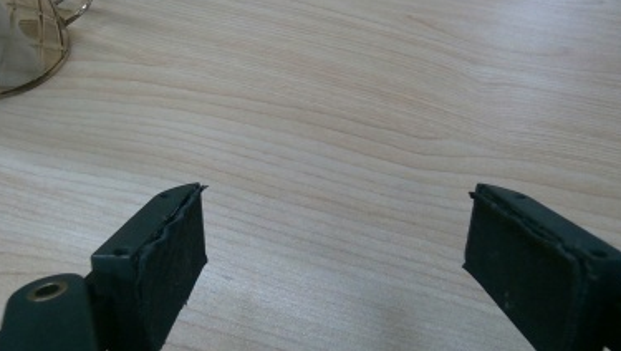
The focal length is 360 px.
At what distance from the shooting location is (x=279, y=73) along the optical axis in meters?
0.201

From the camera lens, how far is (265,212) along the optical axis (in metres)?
0.154

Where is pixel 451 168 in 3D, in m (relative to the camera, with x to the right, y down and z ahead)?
(0.066, -0.003, 0.169)

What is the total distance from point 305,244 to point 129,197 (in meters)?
0.080

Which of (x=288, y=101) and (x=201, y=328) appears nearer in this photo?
(x=201, y=328)

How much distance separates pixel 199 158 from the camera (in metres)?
0.169

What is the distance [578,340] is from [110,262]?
0.274 ft

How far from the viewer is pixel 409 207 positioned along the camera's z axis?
15.7cm

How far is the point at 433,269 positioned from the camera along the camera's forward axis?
14.3 centimetres

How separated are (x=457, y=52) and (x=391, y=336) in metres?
0.167

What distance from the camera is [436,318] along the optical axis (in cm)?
13.2

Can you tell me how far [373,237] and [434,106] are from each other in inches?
3.29

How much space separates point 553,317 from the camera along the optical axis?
0.067m

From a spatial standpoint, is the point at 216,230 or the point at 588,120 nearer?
the point at 216,230

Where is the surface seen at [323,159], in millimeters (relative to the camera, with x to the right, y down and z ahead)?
(6, -7, 170)

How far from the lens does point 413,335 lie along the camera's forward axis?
129 mm

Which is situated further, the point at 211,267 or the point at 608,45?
the point at 608,45

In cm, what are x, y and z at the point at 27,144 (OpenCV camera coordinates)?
(-13.7, -1.5, 17.1)

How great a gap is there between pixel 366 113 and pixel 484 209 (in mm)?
108

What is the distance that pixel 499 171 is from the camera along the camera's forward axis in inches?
6.63

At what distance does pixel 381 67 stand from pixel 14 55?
0.190 m

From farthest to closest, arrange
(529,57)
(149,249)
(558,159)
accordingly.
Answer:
1. (529,57)
2. (558,159)
3. (149,249)

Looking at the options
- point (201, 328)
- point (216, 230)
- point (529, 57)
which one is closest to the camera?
point (201, 328)
